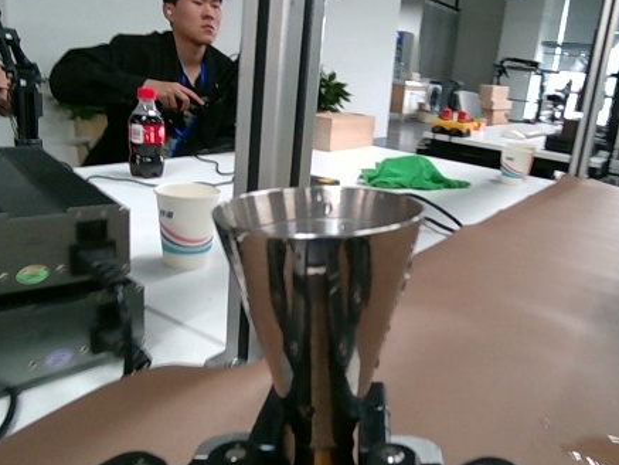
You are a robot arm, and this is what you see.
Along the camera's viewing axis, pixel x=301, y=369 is 4.6 inches out.
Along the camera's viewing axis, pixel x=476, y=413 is 14.9 inches out.
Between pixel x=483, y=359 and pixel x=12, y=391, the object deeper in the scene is pixel x=483, y=359.
